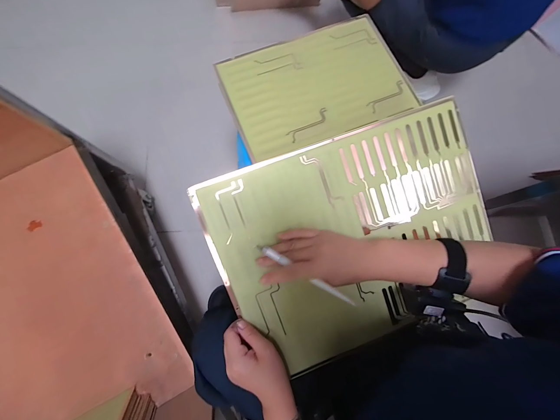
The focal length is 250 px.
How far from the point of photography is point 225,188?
1.157 feet

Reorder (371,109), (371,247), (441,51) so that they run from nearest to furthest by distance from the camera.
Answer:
(371,247), (371,109), (441,51)

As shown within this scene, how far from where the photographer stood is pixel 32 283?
1.685 ft

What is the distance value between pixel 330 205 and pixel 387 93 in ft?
0.822

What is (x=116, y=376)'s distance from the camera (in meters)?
0.520

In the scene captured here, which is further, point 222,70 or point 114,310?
point 114,310

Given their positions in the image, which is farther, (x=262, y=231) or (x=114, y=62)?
(x=114, y=62)

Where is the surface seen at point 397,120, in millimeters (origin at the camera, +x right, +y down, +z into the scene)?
(180, -138, 384)

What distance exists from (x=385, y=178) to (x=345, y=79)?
21.1 cm

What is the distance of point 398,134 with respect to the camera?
38.2cm

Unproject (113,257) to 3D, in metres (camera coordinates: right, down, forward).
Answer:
(-0.348, 0.101, 0.523)

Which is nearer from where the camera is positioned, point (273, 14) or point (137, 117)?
point (137, 117)

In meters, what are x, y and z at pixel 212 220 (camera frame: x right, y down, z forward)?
(-0.095, 0.015, 0.354)

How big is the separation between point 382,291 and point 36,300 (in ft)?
2.268

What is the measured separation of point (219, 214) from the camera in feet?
1.164

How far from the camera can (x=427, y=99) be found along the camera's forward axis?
0.941 m

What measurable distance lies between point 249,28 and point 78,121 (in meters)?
0.784

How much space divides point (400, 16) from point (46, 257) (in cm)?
105.8

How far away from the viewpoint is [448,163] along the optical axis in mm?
397

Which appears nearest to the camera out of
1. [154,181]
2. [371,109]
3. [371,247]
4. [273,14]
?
[371,247]

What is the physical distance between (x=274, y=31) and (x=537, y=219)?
4.005ft

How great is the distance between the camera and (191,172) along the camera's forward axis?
0.961 metres

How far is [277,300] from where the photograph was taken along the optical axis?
1.237 ft
